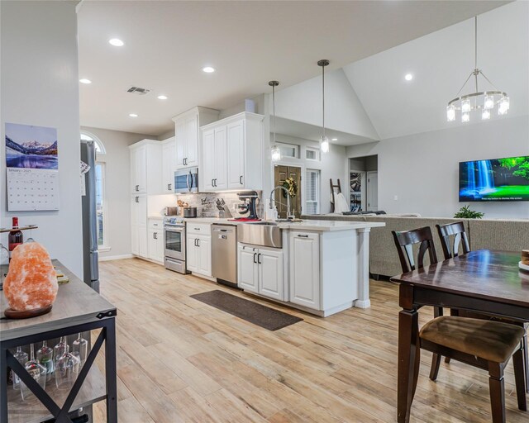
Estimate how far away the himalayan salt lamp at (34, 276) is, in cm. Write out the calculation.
Endpoints: (30, 241), (30, 310)
Physical size ~ 23.3 cm
Apparent size = 310 - 241 = 69 px
Focal length ~ 320 px
Distance from the camera = focal length * physical size / apparent size = 320 * 23.3 / 69 = 108.1 cm
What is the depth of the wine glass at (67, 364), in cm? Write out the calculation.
Endpoints: (66, 344), (66, 387)
Physical size ~ 17.6 cm
Apparent size = 387 - 344 = 43 px
Distance from the camera = focal length * physical size / apparent size = 320 * 17.6 / 43 = 131.0 cm
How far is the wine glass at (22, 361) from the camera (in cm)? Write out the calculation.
Endpoints: (21, 347), (15, 389)
Physical size ~ 16.7 cm
Apparent size = sqrt((21 - 15)**2 + (389 - 347)**2) = 42 px
Distance from the camera = focal length * physical size / apparent size = 320 * 16.7 / 42 = 127.2 cm
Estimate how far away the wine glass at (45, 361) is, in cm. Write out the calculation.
Endpoints: (45, 340), (47, 379)
Physical size ~ 15.6 cm
Apparent size = sqrt((47 - 45)**2 + (379 - 340)**2) = 39 px
Distance from the camera = focal length * physical size / apparent size = 320 * 15.6 / 39 = 128.0 cm
